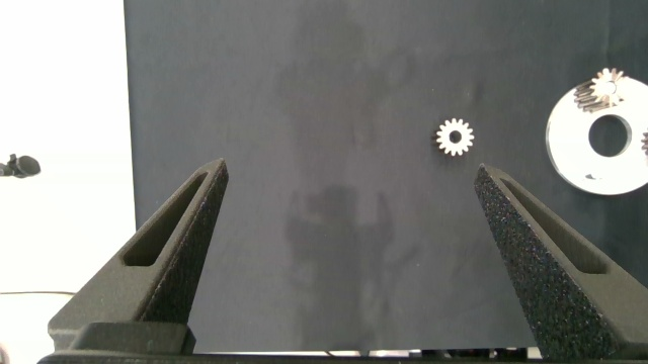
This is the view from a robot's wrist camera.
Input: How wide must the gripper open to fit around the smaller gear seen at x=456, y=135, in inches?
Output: Approx. 1.6 inches
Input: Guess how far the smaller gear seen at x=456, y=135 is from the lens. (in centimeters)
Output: Approx. 38.4 centimeters
